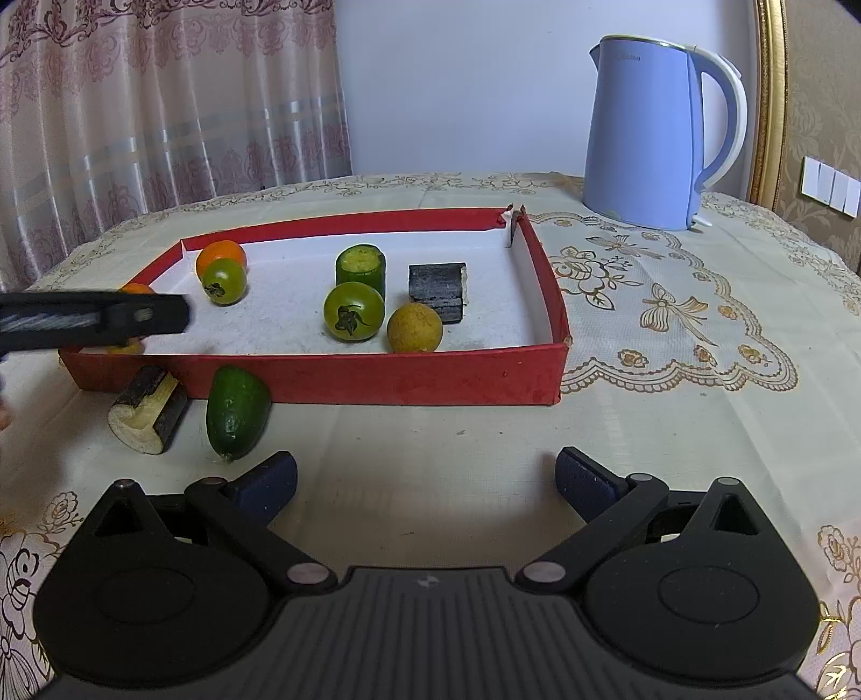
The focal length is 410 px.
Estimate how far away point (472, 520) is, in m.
0.139
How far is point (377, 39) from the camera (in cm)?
94.5
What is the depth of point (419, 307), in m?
0.207
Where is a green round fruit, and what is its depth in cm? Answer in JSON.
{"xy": [354, 309], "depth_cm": 21.1}
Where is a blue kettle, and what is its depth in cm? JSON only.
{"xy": [647, 176], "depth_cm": 36.8}
